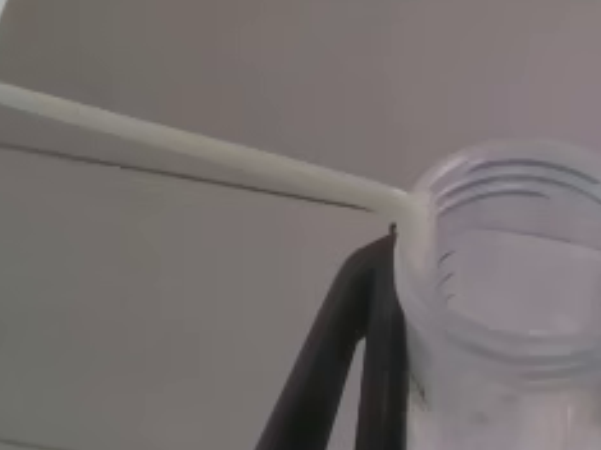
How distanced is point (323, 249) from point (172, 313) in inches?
8.33

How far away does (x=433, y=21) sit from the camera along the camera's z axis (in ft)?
3.605

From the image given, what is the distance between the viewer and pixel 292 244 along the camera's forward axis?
113.4 centimetres

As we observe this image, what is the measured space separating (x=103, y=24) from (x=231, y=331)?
0.437 m

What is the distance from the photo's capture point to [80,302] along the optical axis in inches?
44.13

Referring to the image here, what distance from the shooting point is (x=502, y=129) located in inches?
43.09

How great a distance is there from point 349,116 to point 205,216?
0.235 meters

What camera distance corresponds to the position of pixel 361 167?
44.66 inches

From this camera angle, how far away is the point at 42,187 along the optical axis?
1.198 meters

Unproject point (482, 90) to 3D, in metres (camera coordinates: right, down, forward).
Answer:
(0.241, -0.177, 1.095)

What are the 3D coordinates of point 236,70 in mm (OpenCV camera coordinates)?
(-78, -202, 1151)

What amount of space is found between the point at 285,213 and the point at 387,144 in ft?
0.548

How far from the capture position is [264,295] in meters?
1.106

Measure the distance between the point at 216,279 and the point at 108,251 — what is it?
0.147m

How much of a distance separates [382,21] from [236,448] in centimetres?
57.6

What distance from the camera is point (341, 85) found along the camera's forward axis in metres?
1.129

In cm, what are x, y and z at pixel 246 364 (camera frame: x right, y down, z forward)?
(-6.5, 17.8, 106.8)

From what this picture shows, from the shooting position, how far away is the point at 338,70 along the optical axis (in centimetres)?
112.7
